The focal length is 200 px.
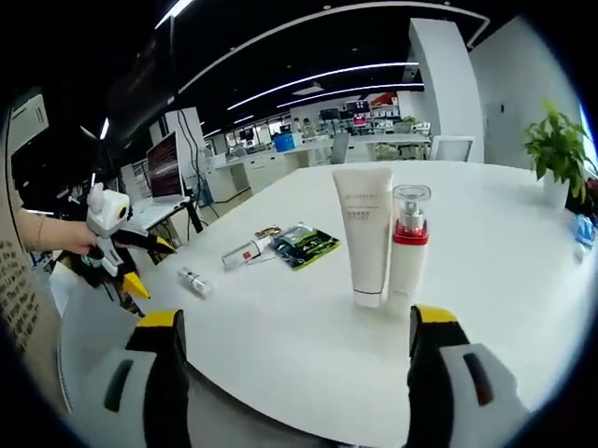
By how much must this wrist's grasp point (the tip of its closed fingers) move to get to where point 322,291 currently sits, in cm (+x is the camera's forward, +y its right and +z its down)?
(16.8, 3.0, 5.1)

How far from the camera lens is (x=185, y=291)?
0.357 metres

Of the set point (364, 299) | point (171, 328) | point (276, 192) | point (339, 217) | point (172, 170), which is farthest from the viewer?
point (276, 192)

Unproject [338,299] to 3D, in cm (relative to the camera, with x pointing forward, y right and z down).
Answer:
(27.2, 6.2, 11.2)

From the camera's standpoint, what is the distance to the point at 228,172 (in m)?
3.648

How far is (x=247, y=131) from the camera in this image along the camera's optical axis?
5.076 m

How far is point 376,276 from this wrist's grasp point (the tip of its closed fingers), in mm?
120

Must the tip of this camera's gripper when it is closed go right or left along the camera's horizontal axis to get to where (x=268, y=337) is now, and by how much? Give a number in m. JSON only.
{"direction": "left", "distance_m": 0.049}

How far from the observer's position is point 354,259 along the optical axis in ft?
0.718

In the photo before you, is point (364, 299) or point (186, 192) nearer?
point (364, 299)

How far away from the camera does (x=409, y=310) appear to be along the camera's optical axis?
0.203m

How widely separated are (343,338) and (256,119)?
19.445 feet

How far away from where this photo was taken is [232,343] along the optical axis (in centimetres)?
23.1

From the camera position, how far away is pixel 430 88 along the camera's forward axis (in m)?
1.620

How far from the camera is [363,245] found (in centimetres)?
20.4

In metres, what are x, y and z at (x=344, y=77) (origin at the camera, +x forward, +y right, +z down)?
(4.320, 1.357, -4.190)

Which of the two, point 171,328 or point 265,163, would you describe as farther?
point 265,163

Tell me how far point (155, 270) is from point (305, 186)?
0.669 meters

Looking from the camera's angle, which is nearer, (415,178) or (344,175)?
(344,175)

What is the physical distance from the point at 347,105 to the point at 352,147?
9.975 feet

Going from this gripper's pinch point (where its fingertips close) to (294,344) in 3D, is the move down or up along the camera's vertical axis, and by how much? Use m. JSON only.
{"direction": "down", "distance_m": 0.099}

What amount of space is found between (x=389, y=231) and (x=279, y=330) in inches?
7.53

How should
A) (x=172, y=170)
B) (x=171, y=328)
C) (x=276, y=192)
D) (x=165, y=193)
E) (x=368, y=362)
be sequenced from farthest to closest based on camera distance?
(x=276, y=192), (x=165, y=193), (x=172, y=170), (x=368, y=362), (x=171, y=328)

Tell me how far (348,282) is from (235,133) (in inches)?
232.75

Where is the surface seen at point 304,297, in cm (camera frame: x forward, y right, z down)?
(29.2, 1.2, 11.5)

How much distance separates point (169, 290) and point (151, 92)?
56.3cm

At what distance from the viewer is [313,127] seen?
15.995 feet
